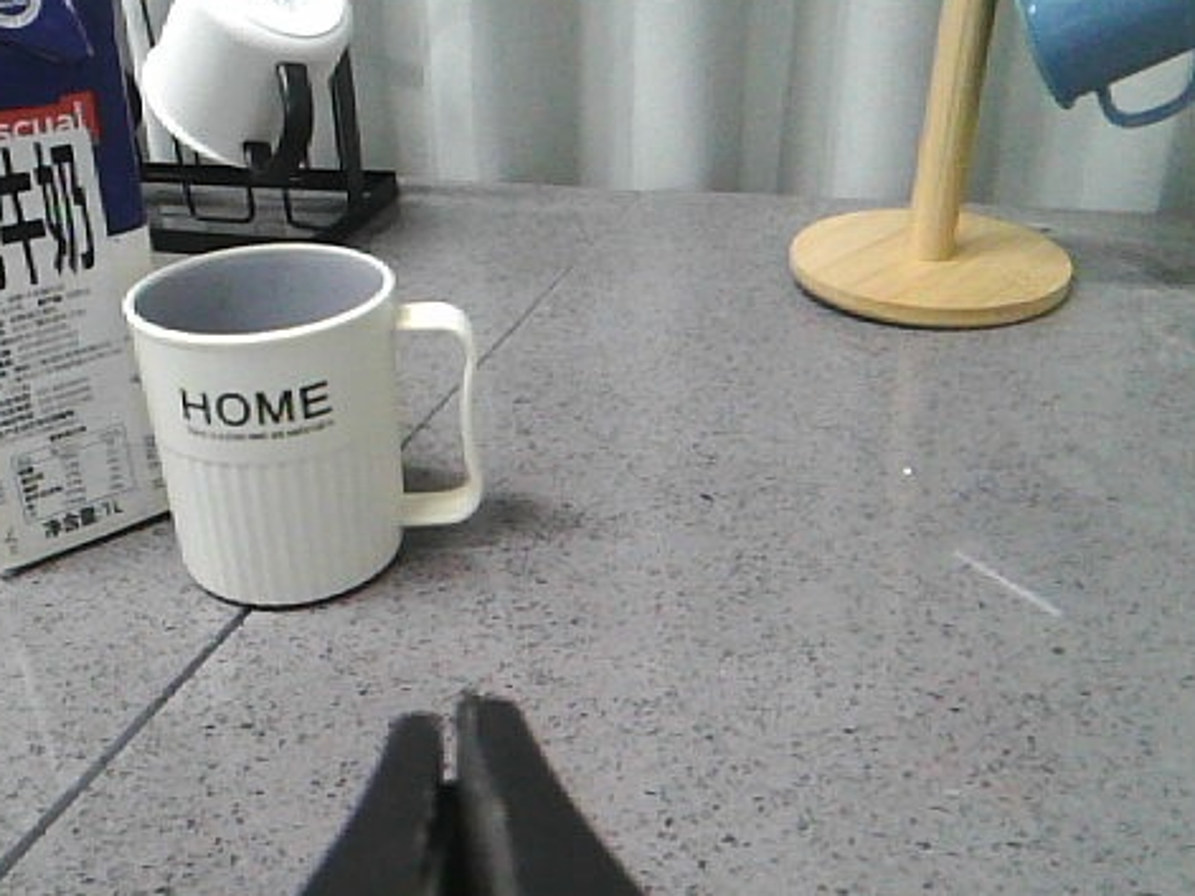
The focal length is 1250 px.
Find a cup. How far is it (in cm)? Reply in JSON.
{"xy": [262, 341], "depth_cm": 35.1}
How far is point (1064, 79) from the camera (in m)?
0.529
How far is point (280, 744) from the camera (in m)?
0.343
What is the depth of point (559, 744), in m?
0.337
